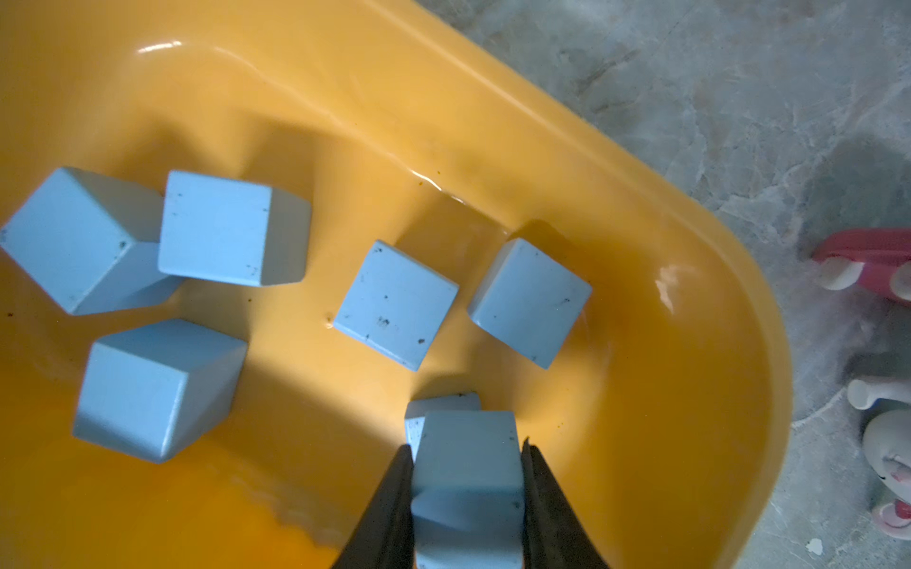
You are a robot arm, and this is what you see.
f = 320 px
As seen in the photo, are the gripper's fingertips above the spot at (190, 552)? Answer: yes
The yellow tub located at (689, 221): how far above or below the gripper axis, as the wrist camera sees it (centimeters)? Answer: up: 6.7
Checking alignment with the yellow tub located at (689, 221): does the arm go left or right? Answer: right
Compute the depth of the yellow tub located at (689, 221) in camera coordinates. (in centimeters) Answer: 7.2
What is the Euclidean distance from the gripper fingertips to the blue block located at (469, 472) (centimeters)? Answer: 1.6
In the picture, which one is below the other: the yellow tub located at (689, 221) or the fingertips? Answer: the fingertips
